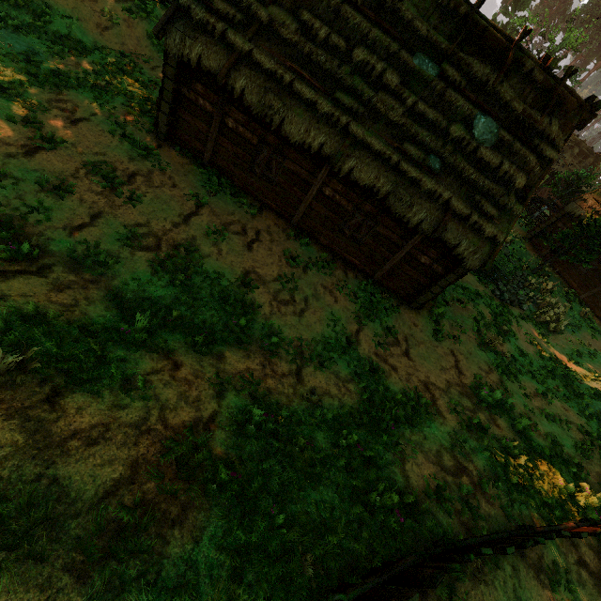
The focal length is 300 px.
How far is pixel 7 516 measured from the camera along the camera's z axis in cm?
279

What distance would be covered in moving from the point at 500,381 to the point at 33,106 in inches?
720

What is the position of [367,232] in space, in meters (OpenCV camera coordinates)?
(2.55, -2.58, 11.41)

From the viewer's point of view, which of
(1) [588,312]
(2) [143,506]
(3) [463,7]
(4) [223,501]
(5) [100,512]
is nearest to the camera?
(5) [100,512]

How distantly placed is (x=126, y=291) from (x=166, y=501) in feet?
17.1

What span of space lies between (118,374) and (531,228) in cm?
3205

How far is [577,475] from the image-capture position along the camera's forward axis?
8.81 metres

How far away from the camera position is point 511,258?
22.3 metres

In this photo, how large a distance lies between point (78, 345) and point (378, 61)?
10.9 metres

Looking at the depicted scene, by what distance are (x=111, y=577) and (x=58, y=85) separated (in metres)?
13.8

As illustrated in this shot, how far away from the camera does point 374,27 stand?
9.08 meters

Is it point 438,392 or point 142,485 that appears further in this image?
point 438,392

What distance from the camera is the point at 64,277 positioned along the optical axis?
21.7 feet

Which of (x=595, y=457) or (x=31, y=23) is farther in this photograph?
(x=31, y=23)

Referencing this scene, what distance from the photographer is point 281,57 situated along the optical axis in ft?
29.3

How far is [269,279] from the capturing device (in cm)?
969

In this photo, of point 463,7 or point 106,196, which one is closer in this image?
point 106,196

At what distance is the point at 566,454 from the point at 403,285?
24.6 feet

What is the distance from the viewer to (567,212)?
71.7ft

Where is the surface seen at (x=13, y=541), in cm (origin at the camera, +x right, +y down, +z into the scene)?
(-264, 221, 276)

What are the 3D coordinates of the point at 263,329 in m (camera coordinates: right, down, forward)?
(-1.04, 0.81, 8.46)

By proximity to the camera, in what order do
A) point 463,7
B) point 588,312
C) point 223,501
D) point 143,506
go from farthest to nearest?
point 588,312 > point 463,7 > point 223,501 > point 143,506

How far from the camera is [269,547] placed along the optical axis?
3.97 metres
